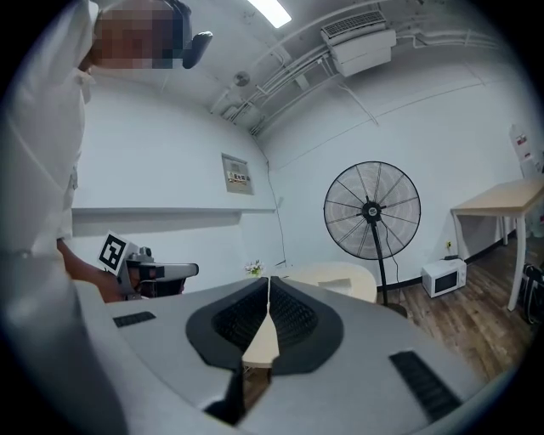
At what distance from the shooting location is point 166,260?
2.881ft

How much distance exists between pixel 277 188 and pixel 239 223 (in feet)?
3.24

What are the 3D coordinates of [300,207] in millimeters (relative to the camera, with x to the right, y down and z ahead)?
(438, -126, 1976)

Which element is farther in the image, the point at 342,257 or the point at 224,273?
the point at 342,257

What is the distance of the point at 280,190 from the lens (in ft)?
7.17

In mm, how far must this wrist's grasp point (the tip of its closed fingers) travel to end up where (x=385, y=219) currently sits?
1213

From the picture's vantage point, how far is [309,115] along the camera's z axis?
1785 mm

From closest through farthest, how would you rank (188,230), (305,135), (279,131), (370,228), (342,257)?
(370,228), (188,230), (342,257), (305,135), (279,131)

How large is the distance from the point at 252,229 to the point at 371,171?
145.0cm

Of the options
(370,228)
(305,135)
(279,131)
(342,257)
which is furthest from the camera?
(279,131)

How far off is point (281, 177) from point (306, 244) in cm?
118.9

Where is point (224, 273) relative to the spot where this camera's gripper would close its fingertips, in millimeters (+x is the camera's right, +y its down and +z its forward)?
(-500, 568, 1152)

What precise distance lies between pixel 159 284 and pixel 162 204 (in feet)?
3.23

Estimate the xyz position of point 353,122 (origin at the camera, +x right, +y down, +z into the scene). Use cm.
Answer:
(115.2, -132.9, 142.0)

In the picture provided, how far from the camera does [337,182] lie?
100.7 centimetres

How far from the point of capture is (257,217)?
1816 mm

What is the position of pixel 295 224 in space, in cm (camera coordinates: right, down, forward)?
(36.8, 14.3, 203.6)

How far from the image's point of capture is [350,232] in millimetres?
1003

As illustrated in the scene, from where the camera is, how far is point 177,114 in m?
1.15

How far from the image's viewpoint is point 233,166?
1704mm

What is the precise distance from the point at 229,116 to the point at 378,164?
226.6 cm

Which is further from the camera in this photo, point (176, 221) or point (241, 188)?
point (241, 188)

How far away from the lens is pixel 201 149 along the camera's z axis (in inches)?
52.33

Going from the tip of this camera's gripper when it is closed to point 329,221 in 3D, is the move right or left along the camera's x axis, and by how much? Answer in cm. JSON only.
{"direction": "right", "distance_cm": 49.8}

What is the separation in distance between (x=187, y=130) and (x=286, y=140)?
1.56 metres

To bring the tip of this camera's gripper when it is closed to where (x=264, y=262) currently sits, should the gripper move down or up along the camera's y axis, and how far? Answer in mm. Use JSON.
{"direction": "down", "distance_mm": 566}

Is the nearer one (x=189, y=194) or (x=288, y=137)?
(x=189, y=194)
